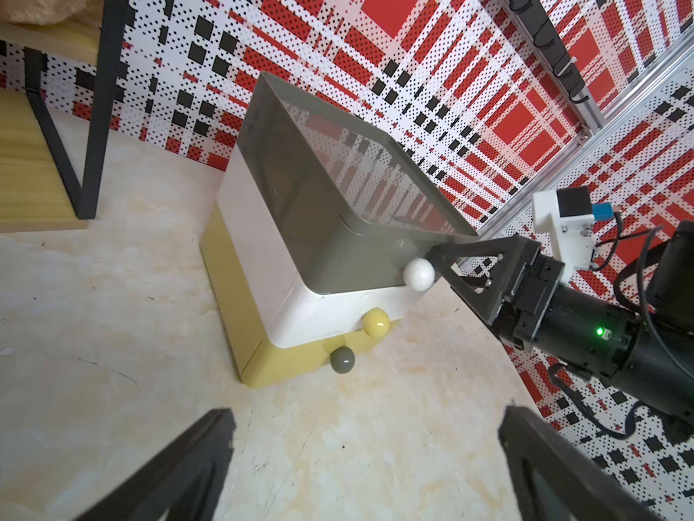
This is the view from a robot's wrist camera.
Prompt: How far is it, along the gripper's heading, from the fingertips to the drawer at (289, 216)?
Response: Estimated 6.4 inches.

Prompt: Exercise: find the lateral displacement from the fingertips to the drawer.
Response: Best guess: 2.5 inches to the left.

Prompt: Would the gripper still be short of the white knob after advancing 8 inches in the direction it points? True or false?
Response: false

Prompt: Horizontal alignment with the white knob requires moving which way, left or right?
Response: Should be right.

